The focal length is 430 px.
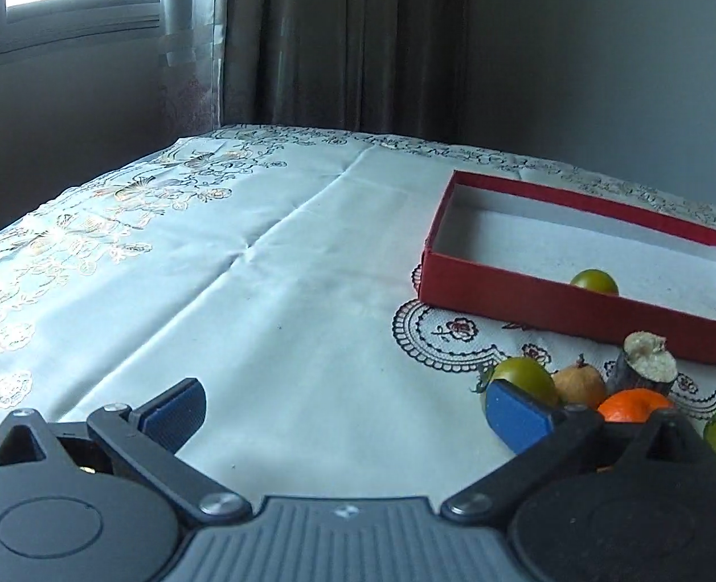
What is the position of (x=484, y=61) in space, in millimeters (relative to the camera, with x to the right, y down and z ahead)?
(398, -709, 1143)

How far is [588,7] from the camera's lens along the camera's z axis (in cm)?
86.2

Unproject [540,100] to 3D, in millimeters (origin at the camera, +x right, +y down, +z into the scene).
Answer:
(544, -557, 1083)

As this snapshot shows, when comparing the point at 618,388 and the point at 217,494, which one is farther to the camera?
the point at 618,388

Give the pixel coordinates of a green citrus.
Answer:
[526, 382]

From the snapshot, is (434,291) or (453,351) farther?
(434,291)

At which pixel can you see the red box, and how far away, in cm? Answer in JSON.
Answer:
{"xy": [586, 311], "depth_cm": 21.8}

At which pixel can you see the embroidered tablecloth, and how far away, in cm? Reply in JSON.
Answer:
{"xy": [273, 283], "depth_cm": 26.5}

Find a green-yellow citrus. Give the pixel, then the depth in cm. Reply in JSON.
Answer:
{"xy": [594, 281], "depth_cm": 22.8}

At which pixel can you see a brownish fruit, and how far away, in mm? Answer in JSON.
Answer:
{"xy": [580, 385], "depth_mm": 169}

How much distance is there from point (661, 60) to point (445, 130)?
29.10 inches

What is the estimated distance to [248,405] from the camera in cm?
18.0

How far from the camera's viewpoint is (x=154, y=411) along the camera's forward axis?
0.104 m

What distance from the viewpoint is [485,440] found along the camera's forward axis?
170 millimetres

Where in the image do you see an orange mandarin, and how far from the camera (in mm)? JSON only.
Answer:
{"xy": [634, 406], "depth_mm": 135}

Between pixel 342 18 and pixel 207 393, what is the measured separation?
869mm

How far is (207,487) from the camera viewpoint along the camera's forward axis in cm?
6.7

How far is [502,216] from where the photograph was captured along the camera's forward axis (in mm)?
378

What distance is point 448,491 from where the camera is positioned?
0.485 feet

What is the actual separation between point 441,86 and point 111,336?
1.261 metres

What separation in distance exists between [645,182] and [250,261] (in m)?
1.160

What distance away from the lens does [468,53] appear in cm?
116.3

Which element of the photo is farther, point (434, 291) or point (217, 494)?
point (434, 291)
